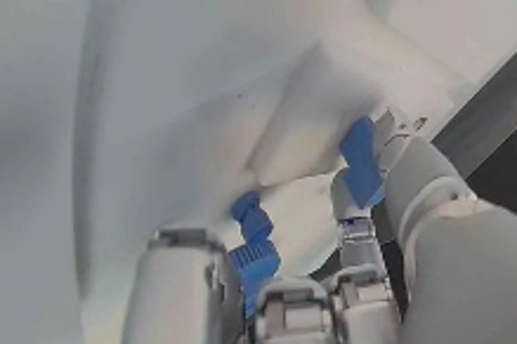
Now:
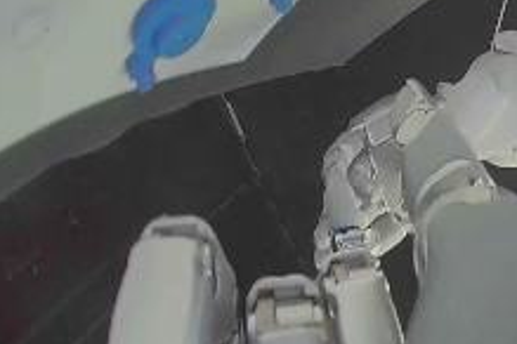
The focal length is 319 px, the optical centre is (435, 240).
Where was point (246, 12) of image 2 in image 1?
[316, 239]
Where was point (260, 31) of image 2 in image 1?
[334, 243]
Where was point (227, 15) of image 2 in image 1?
[295, 250]
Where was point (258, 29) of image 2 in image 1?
[331, 243]
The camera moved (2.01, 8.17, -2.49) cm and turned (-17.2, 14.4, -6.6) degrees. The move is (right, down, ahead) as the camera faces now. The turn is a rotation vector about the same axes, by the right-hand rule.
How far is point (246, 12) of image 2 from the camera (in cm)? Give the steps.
In image 1: (316, 239)
Lens distortion: too large to triangulate
Estimated depth ≈ 23.4 cm
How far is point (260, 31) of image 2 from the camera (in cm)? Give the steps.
In image 1: (334, 243)
Lens distortion: too large to triangulate
Estimated depth ≈ 29.0 cm
